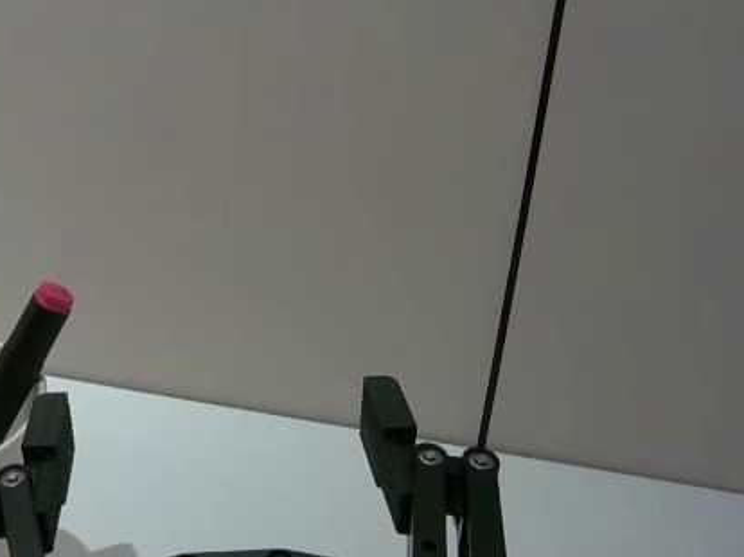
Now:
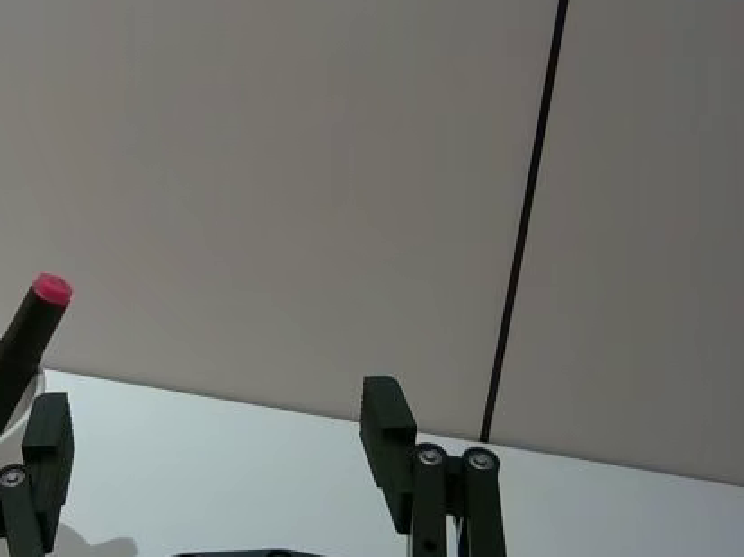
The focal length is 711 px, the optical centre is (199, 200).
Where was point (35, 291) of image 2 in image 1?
[36, 300]
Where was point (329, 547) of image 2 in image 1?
[329, 550]
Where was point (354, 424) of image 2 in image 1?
[352, 429]
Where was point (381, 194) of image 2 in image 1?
[379, 200]
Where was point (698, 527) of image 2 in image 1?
[694, 528]
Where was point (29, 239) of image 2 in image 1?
[29, 245]
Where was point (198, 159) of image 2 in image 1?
[197, 165]
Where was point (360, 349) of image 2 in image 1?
[358, 353]
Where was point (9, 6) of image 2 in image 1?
[9, 14]
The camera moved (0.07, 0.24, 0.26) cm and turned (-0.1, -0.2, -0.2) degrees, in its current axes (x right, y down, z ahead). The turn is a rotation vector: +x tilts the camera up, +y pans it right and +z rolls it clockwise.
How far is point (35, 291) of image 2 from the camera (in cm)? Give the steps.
In image 1: (36, 300)
Lens distortion: small
Corrected for the turn = (36, 300) rotated by (0.1, 0.2, 0.2) degrees = (38, 298)
Disparity in y = 298 - 291 = 7 px, too small to triangulate
Estimated depth ≈ 25.6 cm
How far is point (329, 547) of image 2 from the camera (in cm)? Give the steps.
In image 1: (329, 550)
Lens distortion: small
Corrected for the turn = (329, 550) rotated by (0.1, 0.2, 0.2) degrees = (330, 549)
Disparity in y = 549 - 547 = 2 px, too small to triangulate
Estimated depth ≈ 33.7 cm
